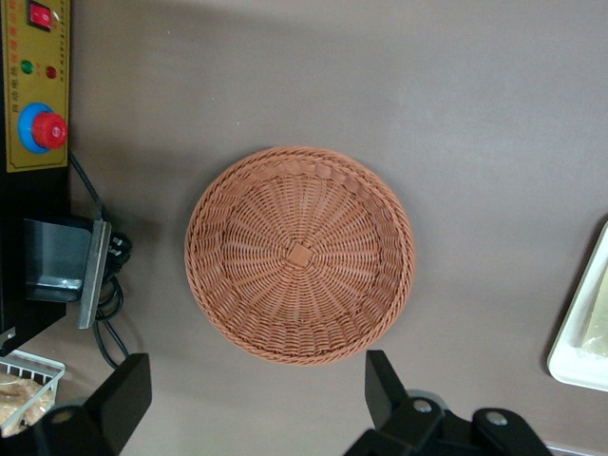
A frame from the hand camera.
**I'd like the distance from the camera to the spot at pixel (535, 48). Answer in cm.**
44 centimetres

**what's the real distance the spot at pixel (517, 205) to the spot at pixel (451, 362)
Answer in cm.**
25 centimetres

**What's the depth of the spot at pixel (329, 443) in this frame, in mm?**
606 millimetres

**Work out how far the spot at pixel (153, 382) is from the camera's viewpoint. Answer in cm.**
60 centimetres

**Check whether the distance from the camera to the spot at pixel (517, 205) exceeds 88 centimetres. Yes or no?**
No

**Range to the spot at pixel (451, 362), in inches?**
22 inches

